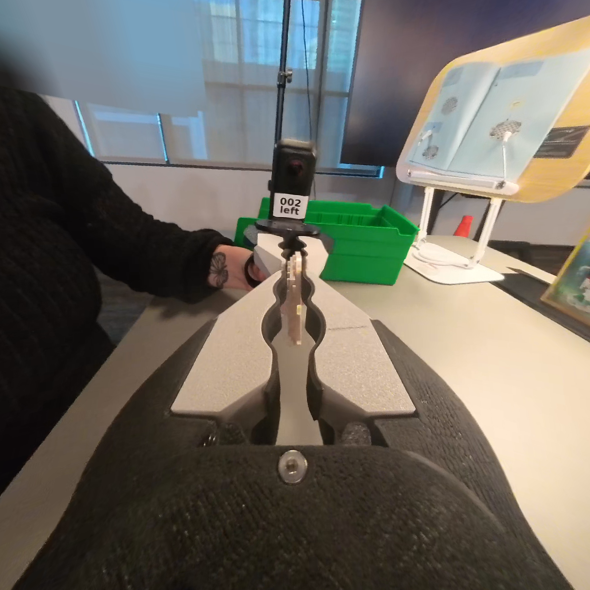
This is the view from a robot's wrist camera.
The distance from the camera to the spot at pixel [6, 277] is 17.8 cm.
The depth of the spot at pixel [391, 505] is 4.5 cm.
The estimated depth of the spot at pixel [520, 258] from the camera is 172.4 cm.
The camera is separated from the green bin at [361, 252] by 40.0 cm.
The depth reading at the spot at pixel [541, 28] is 111.1 cm.
